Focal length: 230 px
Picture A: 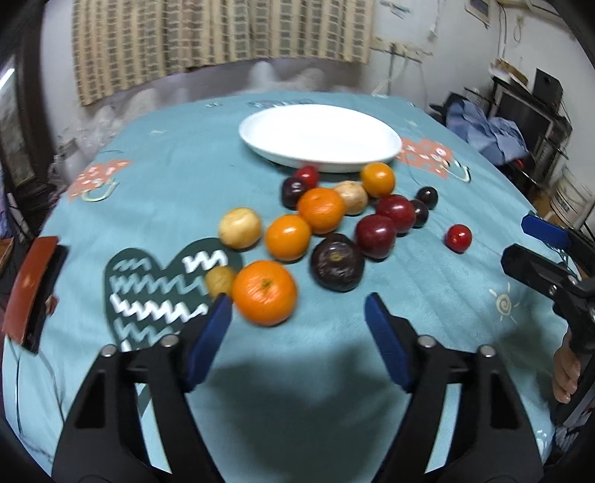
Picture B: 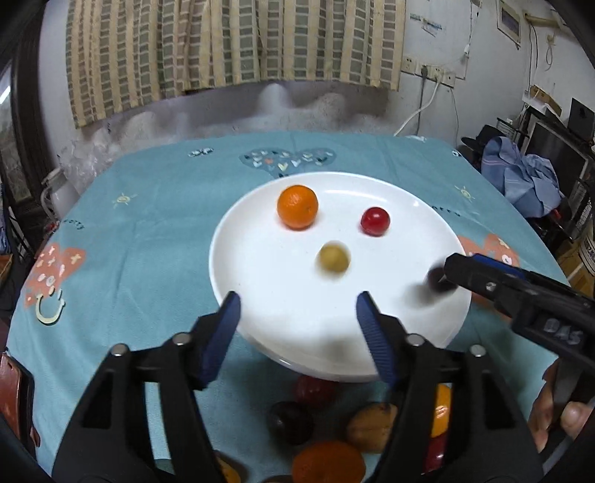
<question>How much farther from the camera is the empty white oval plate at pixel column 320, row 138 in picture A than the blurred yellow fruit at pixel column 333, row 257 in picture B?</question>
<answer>6.7 inches</answer>
